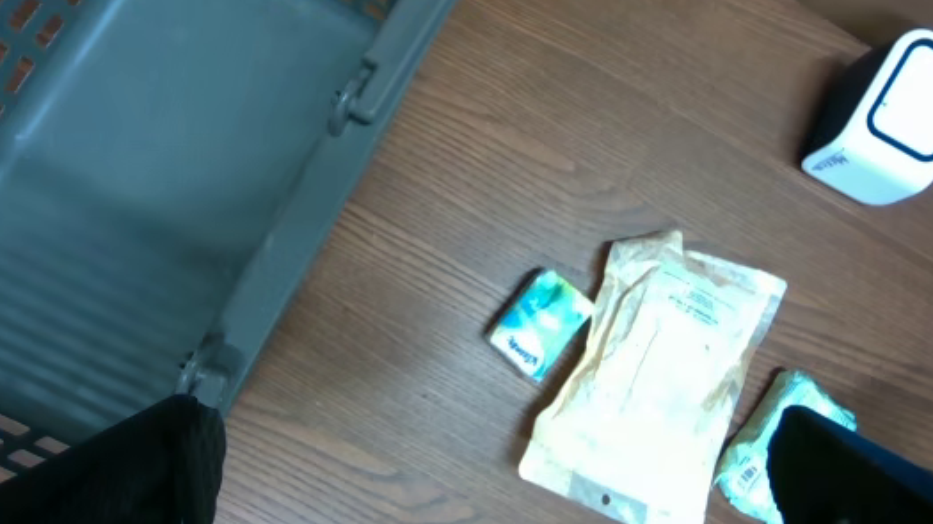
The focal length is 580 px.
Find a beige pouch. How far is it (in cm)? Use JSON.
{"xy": [631, 428], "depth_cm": 43.6}
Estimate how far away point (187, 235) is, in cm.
41.4
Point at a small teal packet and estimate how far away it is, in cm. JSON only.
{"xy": [548, 313], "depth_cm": 44.0}
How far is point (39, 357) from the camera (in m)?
0.39
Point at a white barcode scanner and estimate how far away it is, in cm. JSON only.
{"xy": [910, 91], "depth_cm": 45.8}
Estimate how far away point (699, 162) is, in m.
0.51
